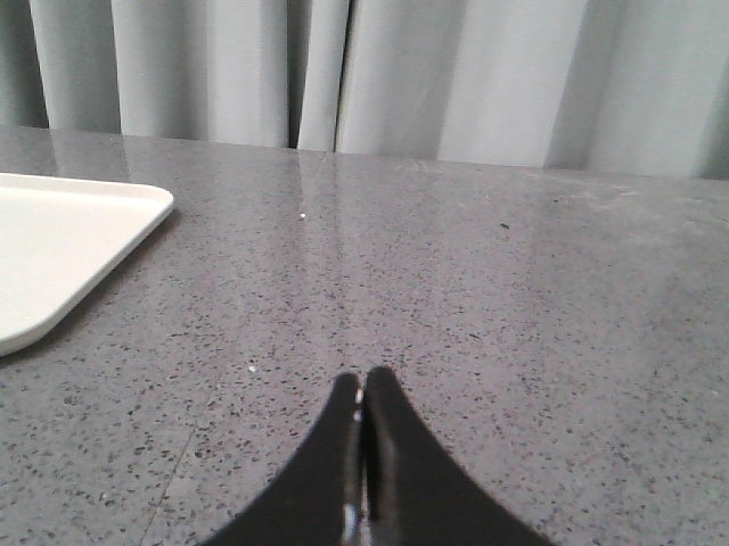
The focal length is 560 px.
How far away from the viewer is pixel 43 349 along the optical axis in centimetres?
26.8

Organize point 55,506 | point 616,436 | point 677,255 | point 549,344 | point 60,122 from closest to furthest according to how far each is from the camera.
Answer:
point 55,506 < point 616,436 < point 549,344 < point 677,255 < point 60,122

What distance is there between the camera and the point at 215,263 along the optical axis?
1.183 ft

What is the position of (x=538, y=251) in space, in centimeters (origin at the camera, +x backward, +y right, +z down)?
(-41.2, 13.0, -0.6)

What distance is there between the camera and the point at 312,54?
1.925 ft

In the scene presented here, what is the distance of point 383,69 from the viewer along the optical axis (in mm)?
592

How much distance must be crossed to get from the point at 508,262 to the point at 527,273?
0.019 m

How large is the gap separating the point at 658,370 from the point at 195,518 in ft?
0.750

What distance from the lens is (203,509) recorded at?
7.63 inches

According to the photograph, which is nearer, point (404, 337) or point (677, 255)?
point (404, 337)

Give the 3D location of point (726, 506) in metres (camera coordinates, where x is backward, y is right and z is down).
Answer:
(-0.209, 0.135, 0.092)

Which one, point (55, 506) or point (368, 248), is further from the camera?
point (368, 248)

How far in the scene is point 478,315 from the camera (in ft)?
1.059

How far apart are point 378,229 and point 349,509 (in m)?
0.367

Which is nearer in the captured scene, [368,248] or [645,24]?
[368,248]

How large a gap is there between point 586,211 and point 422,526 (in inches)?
19.01

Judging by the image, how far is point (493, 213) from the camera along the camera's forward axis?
1.571ft

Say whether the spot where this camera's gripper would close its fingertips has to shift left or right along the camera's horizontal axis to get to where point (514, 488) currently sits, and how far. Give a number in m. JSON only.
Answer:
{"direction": "right", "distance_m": 0.054}

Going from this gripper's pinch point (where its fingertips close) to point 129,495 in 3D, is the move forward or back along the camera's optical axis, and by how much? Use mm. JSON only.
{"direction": "forward", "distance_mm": 80}

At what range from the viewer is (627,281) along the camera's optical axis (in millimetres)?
375

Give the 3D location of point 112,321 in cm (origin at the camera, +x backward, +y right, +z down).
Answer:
(-29.4, -12.9, 3.2)

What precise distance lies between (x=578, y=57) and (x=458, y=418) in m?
0.472

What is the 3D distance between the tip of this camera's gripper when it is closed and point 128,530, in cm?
11.8

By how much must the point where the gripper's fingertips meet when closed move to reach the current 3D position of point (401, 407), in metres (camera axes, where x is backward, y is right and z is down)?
(0.021, 0.004, -0.007)

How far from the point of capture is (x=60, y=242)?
0.367m

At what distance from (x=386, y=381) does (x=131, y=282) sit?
26.4 cm

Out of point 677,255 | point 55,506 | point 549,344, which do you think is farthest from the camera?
point 677,255
